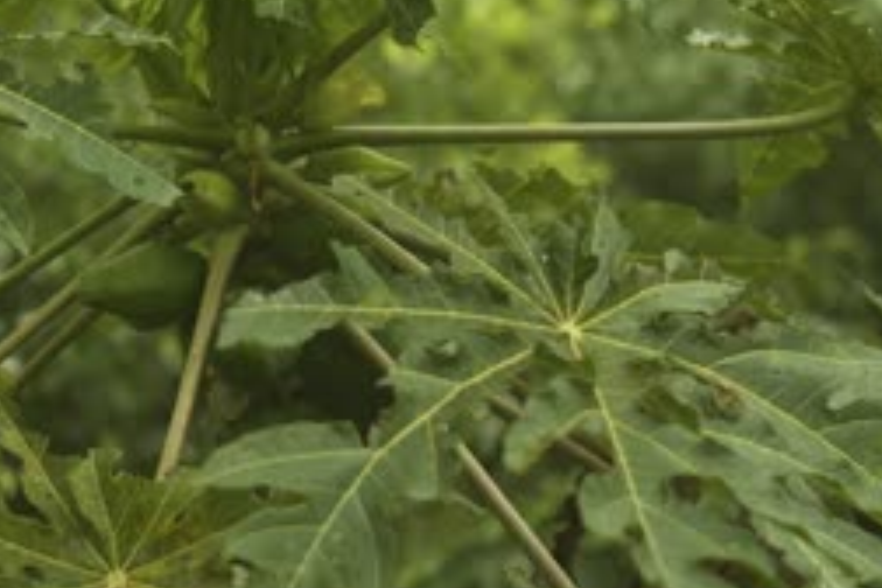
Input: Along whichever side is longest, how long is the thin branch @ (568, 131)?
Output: ~1.8 feet
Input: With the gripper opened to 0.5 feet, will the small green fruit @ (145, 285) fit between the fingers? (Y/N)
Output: Y
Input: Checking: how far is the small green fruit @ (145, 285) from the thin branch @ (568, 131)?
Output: ~1.3 feet
